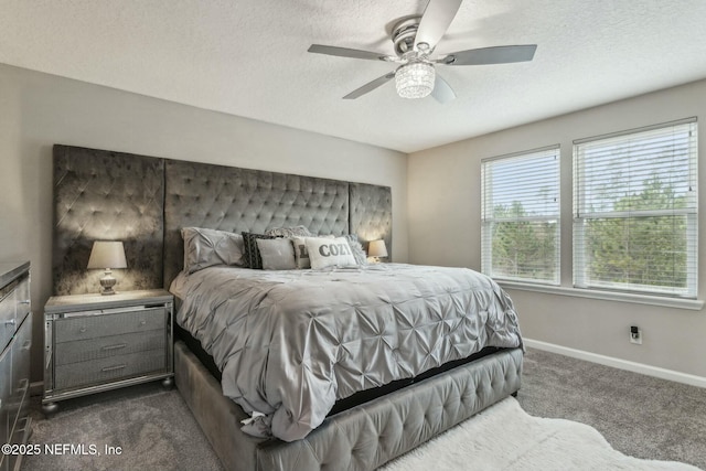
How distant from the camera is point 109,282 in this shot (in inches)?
104

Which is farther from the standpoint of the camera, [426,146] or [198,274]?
[426,146]

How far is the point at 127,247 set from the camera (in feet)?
9.44

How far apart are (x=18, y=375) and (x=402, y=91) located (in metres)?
2.47

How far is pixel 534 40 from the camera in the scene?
220 centimetres

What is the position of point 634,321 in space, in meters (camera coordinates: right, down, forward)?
(2.55, 0.78, 3.05)

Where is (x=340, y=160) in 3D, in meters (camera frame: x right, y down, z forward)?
(-0.16, -0.98, 4.39)

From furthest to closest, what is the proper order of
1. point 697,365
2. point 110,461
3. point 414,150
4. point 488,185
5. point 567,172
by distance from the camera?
point 414,150
point 488,185
point 567,172
point 697,365
point 110,461

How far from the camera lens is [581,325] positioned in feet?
11.1

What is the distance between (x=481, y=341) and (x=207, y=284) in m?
1.92

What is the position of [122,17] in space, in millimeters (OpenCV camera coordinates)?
(-1336, -1269, 1960)

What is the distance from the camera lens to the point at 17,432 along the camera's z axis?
1.49 meters

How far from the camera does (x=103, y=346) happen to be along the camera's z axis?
7.75 ft

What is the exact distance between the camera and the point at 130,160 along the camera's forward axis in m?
2.90

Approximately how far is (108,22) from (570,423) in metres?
3.75

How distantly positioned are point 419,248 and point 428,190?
86cm

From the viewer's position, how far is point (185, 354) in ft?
7.83

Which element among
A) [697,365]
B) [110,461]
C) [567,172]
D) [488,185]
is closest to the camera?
[110,461]

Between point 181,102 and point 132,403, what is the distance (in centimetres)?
258

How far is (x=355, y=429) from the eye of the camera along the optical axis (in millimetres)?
1553

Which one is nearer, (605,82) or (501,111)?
(605,82)

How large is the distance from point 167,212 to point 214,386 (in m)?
1.85

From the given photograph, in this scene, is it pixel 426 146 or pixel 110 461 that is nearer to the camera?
pixel 110 461
